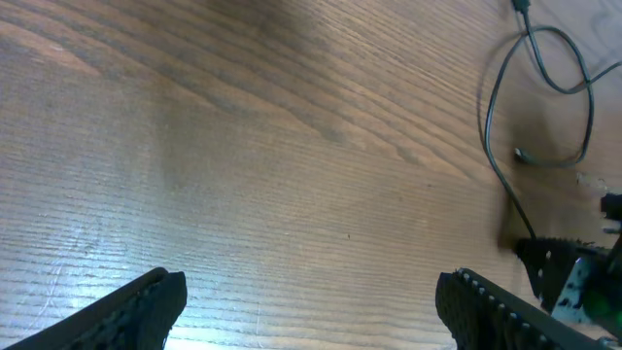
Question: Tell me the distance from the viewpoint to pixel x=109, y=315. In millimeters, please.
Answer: 66

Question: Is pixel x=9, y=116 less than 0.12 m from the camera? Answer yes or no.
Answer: No

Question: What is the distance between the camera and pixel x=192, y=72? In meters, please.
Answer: 0.223

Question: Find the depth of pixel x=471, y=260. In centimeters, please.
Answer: 34.8

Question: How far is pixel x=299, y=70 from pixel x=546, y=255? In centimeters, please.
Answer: 30.3

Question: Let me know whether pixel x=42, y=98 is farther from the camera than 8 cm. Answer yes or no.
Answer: Yes

